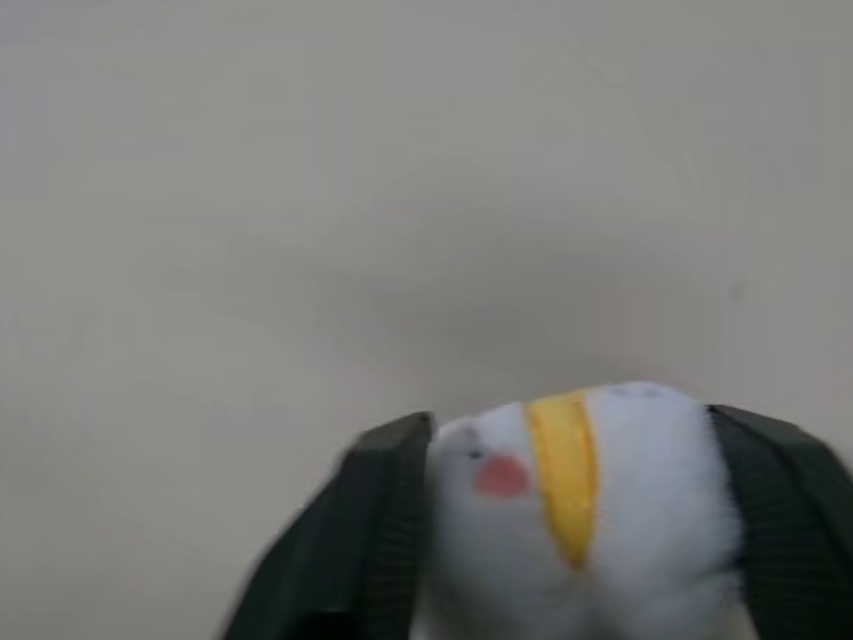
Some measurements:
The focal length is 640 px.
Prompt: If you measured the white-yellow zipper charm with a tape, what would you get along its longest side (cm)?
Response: 2.5

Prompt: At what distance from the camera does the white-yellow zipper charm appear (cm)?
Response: 8.2

